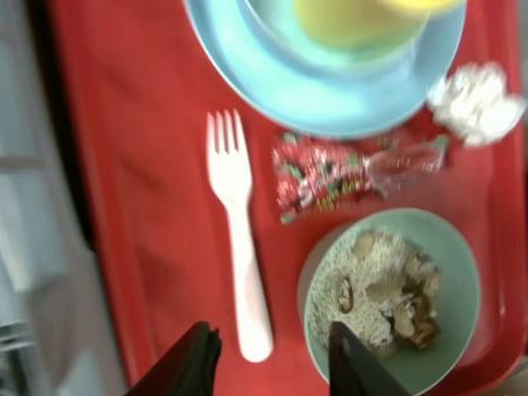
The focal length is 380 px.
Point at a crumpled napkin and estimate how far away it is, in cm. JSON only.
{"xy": [476, 101], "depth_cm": 23.4}
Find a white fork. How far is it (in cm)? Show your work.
Position in the image: (239, 231)
Edges: (221, 113), (256, 362)
Size in pixels = sqrt((256 - 221)^2 + (362 - 113)^2) = 251 px
Physical size: about 15.9 cm
Depth = focal length * physical size / size in pixels = 380 * 15.9 / 251 = 24.1 cm
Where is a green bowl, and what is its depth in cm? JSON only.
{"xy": [457, 276], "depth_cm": 24.4}
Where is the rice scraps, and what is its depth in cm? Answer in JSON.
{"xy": [376, 292], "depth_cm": 24.8}
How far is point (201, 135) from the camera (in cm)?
22.8
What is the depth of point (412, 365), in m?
0.245
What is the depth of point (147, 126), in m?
0.219
